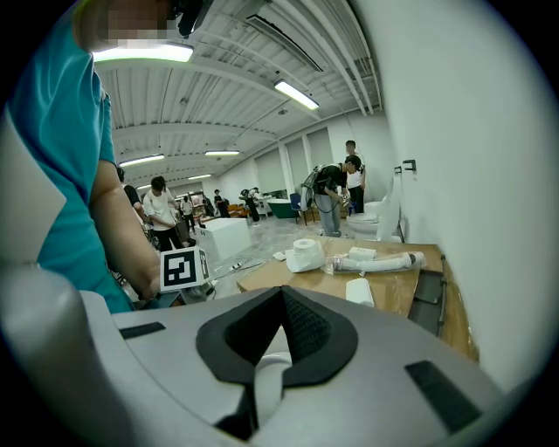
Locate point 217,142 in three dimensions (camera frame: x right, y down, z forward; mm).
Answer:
(-2031, -2553, 3502)

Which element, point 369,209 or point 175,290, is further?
point 369,209

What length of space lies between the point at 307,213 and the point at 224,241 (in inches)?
89.85

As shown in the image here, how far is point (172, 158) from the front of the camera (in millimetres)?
3247

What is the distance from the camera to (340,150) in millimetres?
3201

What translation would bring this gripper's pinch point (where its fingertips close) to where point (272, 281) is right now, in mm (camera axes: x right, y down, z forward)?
(-38, 187, 415)

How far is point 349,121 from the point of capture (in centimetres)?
273.9

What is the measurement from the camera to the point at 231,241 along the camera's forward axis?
2395 millimetres

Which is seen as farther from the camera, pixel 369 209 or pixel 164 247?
pixel 369 209

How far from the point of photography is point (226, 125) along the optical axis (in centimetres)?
275.3

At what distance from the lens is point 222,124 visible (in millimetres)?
2646

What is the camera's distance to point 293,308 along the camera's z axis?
87 millimetres

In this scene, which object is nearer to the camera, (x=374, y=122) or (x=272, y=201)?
(x=374, y=122)

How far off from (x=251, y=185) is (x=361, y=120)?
4.37 meters

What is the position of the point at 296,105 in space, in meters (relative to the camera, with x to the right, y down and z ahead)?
(0.287, -2.488, 2.194)

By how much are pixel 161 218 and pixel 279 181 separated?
13.368ft

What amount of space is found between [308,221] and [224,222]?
219.6 cm

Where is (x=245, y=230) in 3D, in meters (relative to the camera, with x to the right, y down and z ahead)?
(-0.765, 0.124, 2.669)

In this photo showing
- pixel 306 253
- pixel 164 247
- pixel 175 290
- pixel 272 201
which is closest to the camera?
pixel 175 290

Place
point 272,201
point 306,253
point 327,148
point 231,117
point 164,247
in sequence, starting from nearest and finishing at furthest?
point 306,253 < point 164,247 < point 231,117 < point 327,148 < point 272,201

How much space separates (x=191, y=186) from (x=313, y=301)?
6483 millimetres

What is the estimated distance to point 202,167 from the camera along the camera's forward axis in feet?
15.79

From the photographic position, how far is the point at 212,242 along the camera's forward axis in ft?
7.28

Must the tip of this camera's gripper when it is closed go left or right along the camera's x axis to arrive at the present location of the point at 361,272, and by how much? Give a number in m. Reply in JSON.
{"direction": "right", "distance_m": 0.313}

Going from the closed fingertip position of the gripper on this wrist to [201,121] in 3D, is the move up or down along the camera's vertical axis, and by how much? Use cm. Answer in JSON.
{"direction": "up", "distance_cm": 236.4}

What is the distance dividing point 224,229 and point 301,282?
2.15 m

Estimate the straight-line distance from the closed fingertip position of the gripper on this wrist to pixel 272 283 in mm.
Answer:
445
